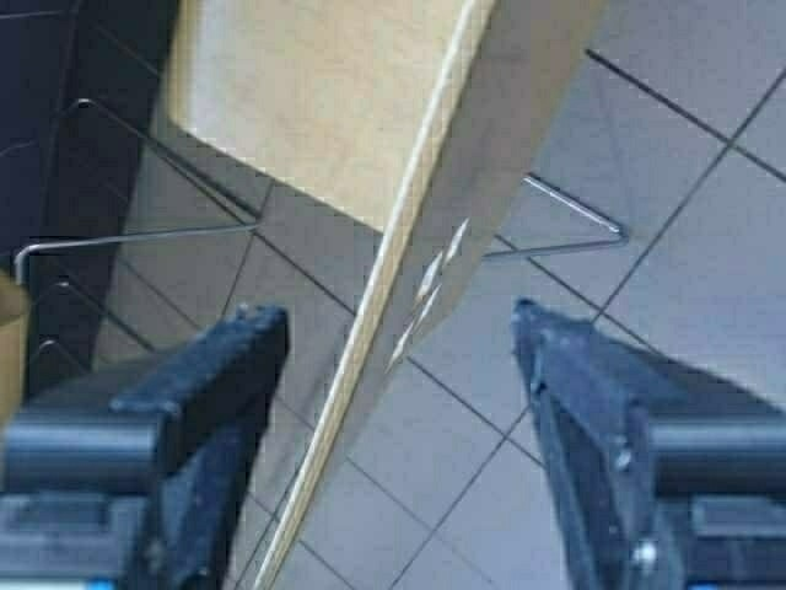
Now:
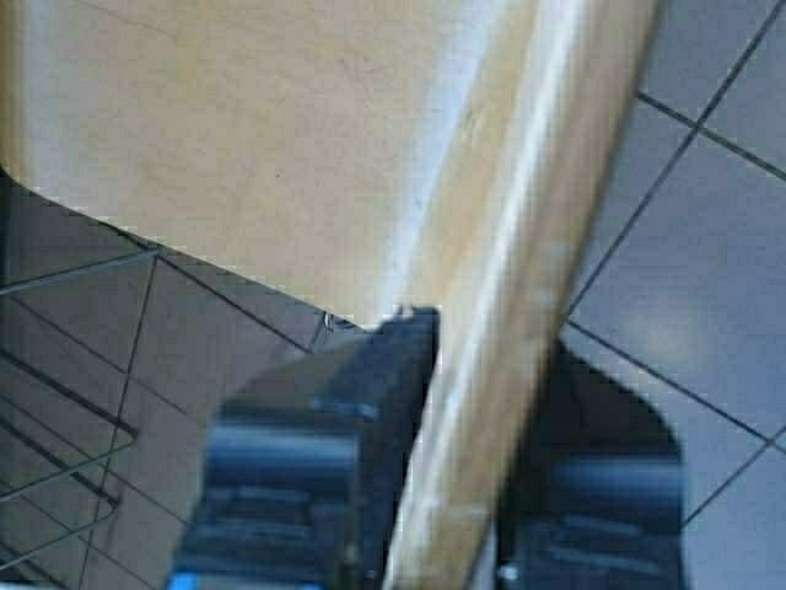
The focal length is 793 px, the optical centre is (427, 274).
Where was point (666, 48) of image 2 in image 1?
[701, 78]
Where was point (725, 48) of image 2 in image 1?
[750, 81]
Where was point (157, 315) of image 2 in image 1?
[246, 284]
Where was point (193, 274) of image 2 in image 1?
[282, 249]
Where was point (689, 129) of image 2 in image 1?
[716, 148]
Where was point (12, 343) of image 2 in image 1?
[117, 302]
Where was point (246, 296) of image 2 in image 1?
[324, 272]
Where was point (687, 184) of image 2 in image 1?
[712, 196]
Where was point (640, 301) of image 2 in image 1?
[665, 299]
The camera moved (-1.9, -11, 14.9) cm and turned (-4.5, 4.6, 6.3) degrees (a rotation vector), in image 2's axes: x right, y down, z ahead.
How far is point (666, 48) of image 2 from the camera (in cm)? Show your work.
Match in image 1: (701, 78)
Lens distortion: small
Without the rotation = (701, 78) rotated by (4.5, -4.6, -6.3) degrees = (611, -10)
Parallax in y = -10 − 48 = -58 px
Pixels from centre = -10 − 274 = -284 px
Depth = (focal length × move down − pixels from centre × move ahead) / parallax = (793 × (-11) − (-284) × 14.9) / (-58) = (-8723 − (-4231.6)) / (-58) = -4491.4 / (-58) = 77.4 cm
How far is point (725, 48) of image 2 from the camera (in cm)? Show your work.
Match in image 1: (750, 81)
Lens distortion: small
Without the rotation = (750, 81) rotated by (4.5, -4.6, -6.3) degrees = (659, -11)
Parallax in x = 659 − 725 = -66 px
Pixels from centre = 659 − 427 = 232 px
Depth = (focal length × move right − pixels from centre × move ahead) / parallax = (793 × (-1.9) − 232 × 14.9) / (-66) = (-1506.7 − 3456.8) / (-66) = -4963.5 / (-66) = 75.2 cm
